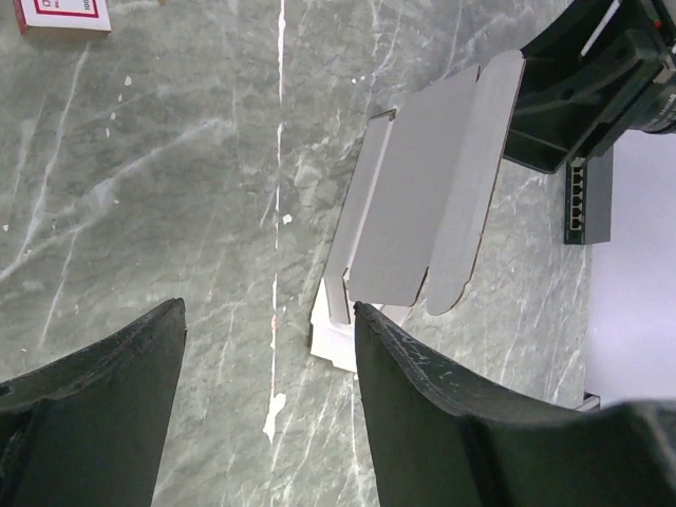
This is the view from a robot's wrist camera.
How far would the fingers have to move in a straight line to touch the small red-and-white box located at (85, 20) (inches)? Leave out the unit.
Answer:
6.5
